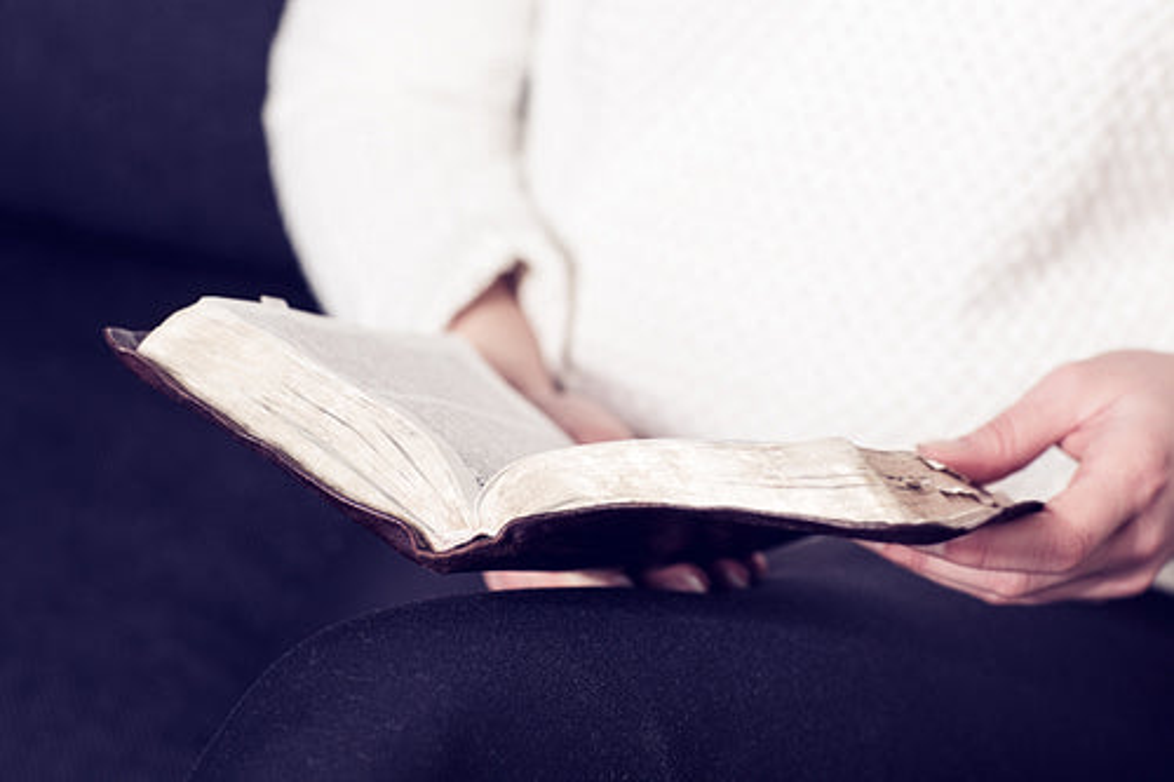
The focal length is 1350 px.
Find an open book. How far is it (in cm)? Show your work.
Pixel: (515, 461)
Edges: (106, 334), (1029, 510)
Span in the image = √((1029 - 106)² + (510 - 334)²) = 940 px
Physical span ≈ 27.5 cm
Distance from the camera = focal length × physical span / span in the image = 1350 × 27.5 / 940 = 39.5 cm
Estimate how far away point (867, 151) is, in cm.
53.3
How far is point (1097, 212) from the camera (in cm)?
53.4
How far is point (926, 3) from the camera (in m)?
0.514
